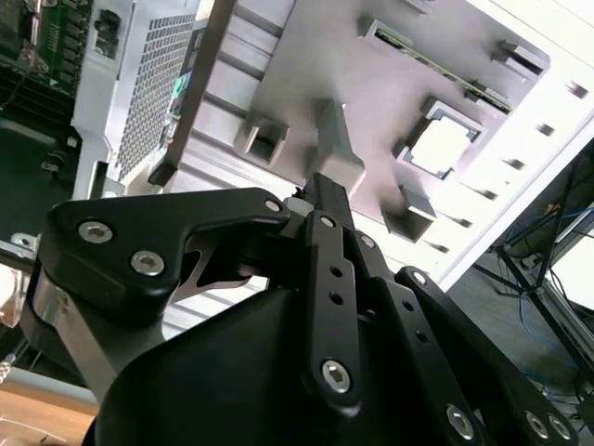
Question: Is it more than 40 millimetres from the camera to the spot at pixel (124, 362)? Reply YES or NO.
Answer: YES

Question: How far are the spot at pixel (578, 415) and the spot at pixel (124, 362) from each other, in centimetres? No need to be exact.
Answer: 253 centimetres

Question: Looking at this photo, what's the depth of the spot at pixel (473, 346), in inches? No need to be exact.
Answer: 4 inches

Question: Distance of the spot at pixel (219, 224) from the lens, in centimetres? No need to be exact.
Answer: 10 centimetres

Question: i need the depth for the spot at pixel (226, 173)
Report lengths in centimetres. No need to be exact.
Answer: 39 centimetres

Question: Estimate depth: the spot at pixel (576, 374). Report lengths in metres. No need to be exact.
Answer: 1.77 metres

